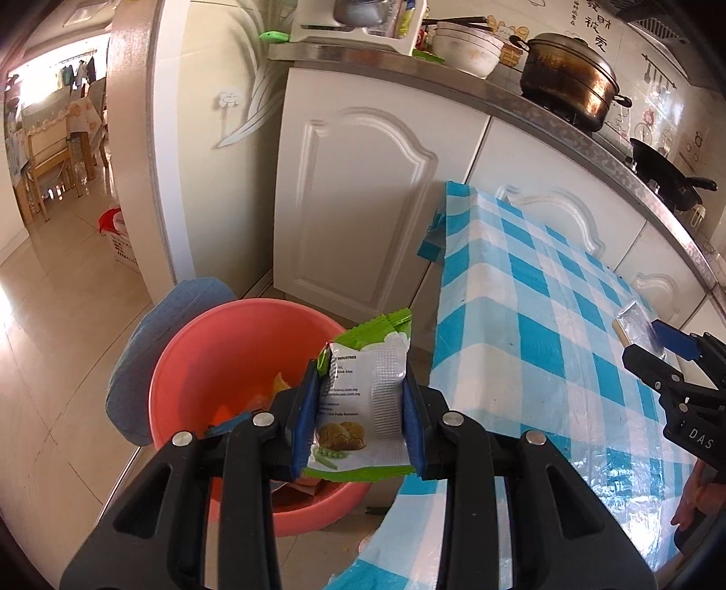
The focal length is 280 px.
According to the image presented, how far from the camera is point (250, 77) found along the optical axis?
1.404 ft

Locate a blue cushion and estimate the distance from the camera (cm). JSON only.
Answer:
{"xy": [150, 336], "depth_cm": 25.0}

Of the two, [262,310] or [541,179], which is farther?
[541,179]

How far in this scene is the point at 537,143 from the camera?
362mm

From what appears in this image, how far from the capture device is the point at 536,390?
0.555 feet

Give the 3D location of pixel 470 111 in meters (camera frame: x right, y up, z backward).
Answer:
(0.193, 0.321, -0.376)

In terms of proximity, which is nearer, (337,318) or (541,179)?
(541,179)

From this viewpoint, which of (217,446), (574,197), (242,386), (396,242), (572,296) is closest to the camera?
(217,446)

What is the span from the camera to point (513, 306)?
0.758 feet

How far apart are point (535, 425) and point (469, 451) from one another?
0.439 ft

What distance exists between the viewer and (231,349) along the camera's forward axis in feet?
0.970

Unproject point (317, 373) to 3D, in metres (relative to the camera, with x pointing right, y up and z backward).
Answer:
(-0.016, -0.030, -0.105)

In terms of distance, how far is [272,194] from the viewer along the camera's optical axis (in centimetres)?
74.9

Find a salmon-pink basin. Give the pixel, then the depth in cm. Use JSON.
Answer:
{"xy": [213, 358], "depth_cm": 28.3}

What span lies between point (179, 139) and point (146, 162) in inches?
3.21

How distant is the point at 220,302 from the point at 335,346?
0.304 m

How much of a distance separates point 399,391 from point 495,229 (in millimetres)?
323

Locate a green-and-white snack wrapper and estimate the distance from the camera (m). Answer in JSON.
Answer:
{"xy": [359, 399], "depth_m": 0.095}

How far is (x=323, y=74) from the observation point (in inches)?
16.00

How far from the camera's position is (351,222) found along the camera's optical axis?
609 mm
